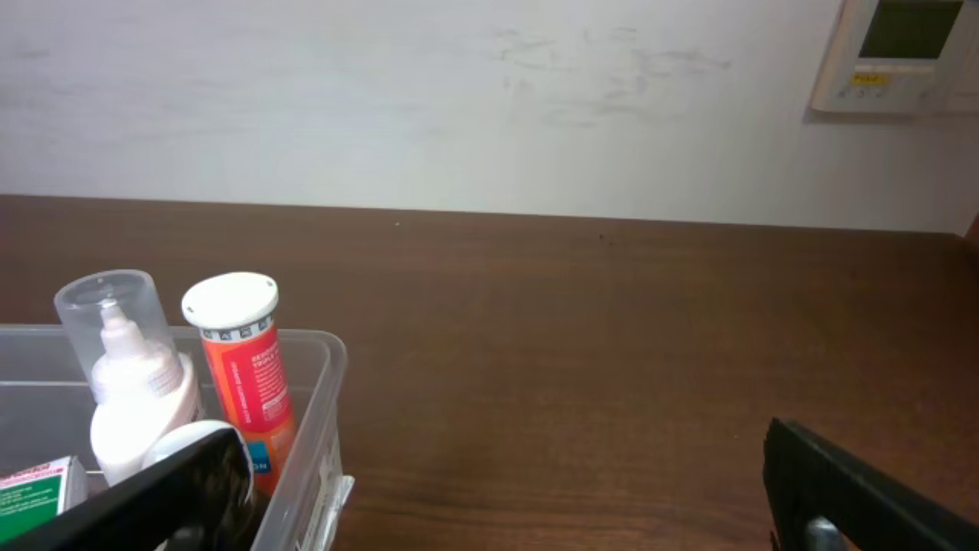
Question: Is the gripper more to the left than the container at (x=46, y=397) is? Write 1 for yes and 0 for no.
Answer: 0

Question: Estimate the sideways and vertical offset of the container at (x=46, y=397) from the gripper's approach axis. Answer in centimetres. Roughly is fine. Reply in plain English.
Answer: To line the gripper up with the container at (x=46, y=397) in its own frame, it should move 23 centimetres left and 10 centimetres down.

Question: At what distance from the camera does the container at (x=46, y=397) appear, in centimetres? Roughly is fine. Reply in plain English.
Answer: Looking through the camera, the container at (x=46, y=397) is about 26 centimetres away.

